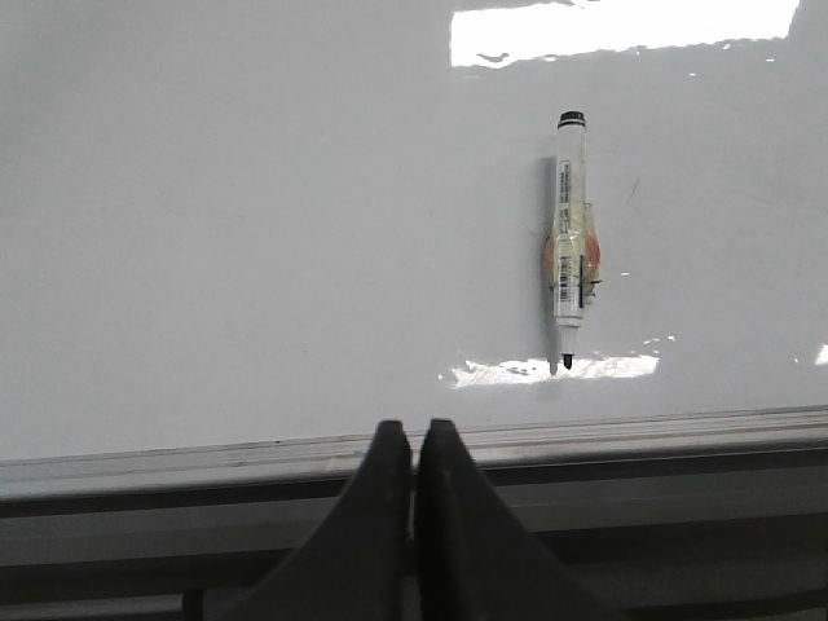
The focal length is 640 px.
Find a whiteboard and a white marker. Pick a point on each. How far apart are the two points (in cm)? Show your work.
Whiteboard: pixel (274, 207), depth ~ 35.7 cm
White marker: pixel (571, 220), depth ~ 33.0 cm
Difference across the image ~ 15.9 cm
Depth difference = 35.7 - 33.0 = 2.7 cm
Distance = sqrt(difference across the image**2 + depth difference**2) = sqrt(15.9**2 + 2.7**2) = 16.1 cm
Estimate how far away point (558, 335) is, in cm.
34.2
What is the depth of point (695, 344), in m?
0.341
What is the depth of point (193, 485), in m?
0.322
